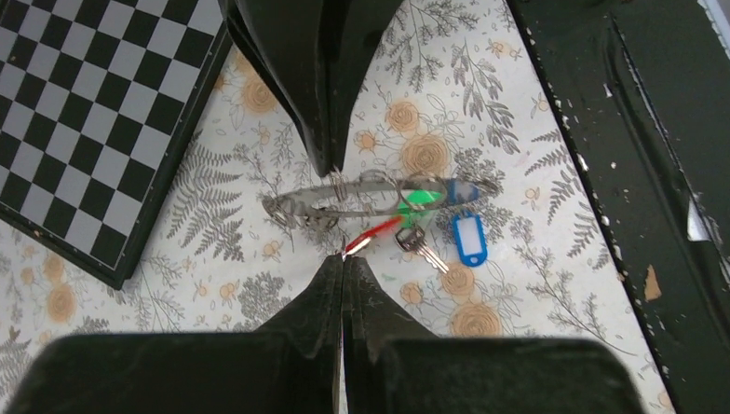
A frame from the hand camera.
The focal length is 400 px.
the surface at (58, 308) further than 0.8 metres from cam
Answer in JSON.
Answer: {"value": false}
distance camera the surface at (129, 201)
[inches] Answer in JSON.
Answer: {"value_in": 15.2}
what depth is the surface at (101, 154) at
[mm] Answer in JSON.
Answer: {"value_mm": 402}
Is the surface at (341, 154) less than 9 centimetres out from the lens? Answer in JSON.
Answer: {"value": false}
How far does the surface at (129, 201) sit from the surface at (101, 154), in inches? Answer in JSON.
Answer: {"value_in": 2.5}
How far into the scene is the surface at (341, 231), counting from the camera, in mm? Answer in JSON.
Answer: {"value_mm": 357}
